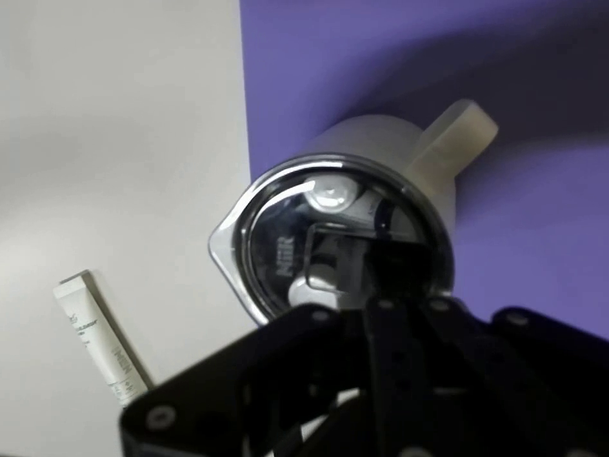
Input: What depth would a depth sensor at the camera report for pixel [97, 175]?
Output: 31.5 cm
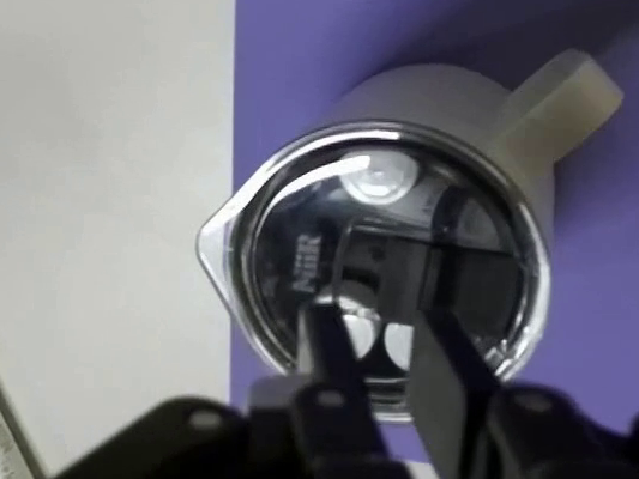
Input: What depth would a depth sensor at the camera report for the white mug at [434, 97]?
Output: 25.7 cm
